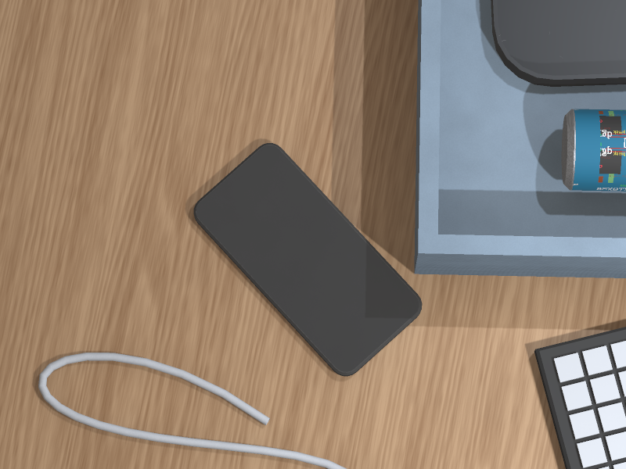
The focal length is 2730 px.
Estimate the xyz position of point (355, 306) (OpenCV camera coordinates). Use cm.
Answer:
(2.8, 4.7, 178.1)

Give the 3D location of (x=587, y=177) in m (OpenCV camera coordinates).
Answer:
(0.177, -0.037, 1.760)

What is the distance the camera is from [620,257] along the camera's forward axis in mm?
1719

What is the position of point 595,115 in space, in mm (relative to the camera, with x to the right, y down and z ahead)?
(183, -77, 1764)

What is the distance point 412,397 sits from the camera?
1.778 meters

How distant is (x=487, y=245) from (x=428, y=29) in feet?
0.477

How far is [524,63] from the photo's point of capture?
5.951 ft

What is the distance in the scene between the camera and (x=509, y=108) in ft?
5.943

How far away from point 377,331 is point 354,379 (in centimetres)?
3.5

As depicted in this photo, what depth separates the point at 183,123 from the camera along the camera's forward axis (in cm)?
181.3

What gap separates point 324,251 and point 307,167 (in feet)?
0.196

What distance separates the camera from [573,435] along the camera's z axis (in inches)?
69.25

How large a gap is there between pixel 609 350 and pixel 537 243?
0.099 m

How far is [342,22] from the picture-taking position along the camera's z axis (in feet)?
5.991

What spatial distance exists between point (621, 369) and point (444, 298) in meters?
0.125

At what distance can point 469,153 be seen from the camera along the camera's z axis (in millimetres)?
1806

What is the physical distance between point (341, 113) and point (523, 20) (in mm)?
137

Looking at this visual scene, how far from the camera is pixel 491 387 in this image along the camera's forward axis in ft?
5.837
